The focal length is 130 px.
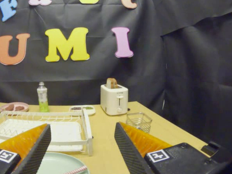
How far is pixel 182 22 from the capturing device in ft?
2.42

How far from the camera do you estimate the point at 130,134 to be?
12.4 centimetres

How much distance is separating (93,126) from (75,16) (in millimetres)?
944

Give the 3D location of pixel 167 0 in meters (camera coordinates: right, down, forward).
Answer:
(0.526, -0.822, 0.779)

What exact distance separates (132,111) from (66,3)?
3.610ft

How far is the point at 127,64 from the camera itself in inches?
40.89

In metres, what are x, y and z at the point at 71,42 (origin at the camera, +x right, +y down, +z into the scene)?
(-0.335, -0.395, 0.879)

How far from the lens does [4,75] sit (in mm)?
705

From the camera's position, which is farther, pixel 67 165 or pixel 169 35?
pixel 169 35

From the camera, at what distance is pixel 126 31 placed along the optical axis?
98.6cm

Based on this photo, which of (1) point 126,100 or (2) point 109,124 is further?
(1) point 126,100

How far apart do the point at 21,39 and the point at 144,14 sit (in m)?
1.14

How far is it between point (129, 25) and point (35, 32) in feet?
2.60

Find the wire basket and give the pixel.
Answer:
(139, 121)

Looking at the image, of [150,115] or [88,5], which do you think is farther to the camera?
[88,5]

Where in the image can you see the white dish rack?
[33,125]

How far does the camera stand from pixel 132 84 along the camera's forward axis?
107.3 cm

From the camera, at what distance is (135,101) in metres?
1.10

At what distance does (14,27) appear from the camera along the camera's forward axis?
2.217 ft
